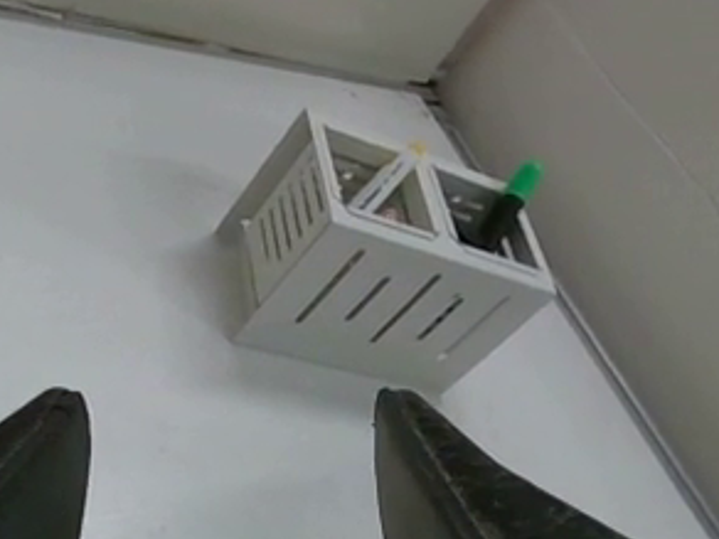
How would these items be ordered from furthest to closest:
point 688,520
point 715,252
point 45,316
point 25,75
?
point 715,252, point 688,520, point 25,75, point 45,316

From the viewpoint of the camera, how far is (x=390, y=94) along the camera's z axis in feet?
3.408

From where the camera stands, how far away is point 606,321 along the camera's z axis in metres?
0.979

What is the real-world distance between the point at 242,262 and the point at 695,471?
1.601ft

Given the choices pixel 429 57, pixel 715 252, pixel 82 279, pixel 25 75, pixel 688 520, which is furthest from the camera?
pixel 429 57

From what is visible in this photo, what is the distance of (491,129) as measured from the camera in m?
1.085

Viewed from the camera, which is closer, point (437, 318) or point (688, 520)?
point (437, 318)

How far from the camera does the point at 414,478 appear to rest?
4.26 inches

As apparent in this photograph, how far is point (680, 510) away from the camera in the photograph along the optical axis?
0.834 m

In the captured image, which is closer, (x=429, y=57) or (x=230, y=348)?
(x=230, y=348)

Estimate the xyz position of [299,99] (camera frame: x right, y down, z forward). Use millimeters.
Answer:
(-59, -160, 918)

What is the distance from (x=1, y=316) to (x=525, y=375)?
0.455 meters

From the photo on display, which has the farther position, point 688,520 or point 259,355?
point 688,520

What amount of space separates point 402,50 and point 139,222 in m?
0.483

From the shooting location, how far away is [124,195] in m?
0.682

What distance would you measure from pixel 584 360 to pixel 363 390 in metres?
0.294

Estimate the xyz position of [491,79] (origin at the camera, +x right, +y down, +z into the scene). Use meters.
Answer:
(0.142, -0.208, 1.085)

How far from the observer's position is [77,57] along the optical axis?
76.0 cm

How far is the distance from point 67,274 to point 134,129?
181 millimetres

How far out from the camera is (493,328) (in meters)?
0.689

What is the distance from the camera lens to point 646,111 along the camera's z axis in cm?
94.9

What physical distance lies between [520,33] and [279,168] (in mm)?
483

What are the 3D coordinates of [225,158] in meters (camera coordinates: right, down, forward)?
(-0.110, -0.090, 0.783)
